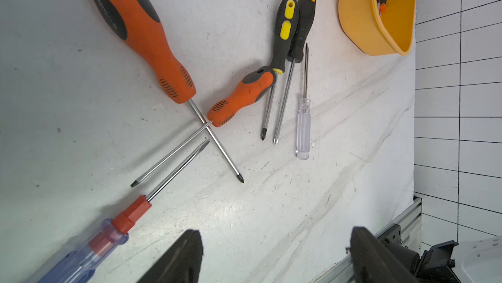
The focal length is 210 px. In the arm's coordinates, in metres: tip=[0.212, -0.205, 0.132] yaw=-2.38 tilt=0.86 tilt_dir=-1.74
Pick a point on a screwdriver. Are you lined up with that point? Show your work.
Screwdriver: at (126, 10)
Going straight down, the gripper lands at: (178, 180)
Offset right in the picture ~ -0.042 m
Offset up in the picture ~ 0.113 m
Picture right, in the arm's axes = (cos(yaw), sin(yaw)) = (cos(-2.38), sin(-2.38)) = (-0.724, -0.690)
Picture up, in the arm's axes = (-sin(yaw), cos(yaw)) = (0.690, -0.724)
Move = offset right * picture right + offset up * picture up = -0.042 * (-0.724, -0.690) + 0.113 * (0.690, -0.724) = (0.108, -0.053) m
New position = tip + move = (0.212, -0.205) + (0.108, -0.053) = (0.320, -0.258) m
Distance to move = sqrt(0.108**2 + (-0.053)**2) = 0.120 m
Lined up (within 0.02 m)? 0.120 >= 0.02, so no
